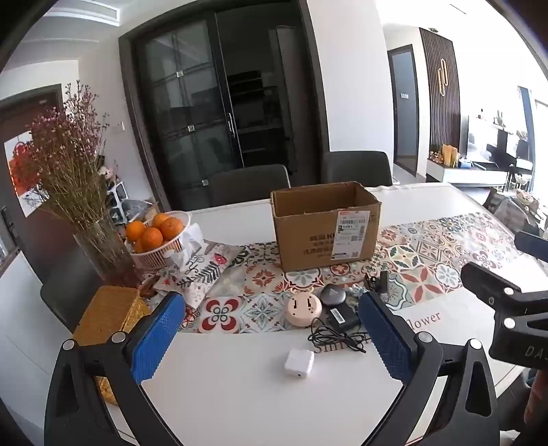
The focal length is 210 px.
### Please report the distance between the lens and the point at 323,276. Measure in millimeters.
around 480 mm

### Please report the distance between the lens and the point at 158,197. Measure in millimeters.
around 1745 mm

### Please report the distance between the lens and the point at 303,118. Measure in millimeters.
around 1598 mm

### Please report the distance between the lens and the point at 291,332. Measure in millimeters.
around 370 mm

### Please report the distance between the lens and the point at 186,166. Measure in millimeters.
around 1707 mm

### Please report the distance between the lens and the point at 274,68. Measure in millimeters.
around 1391 mm

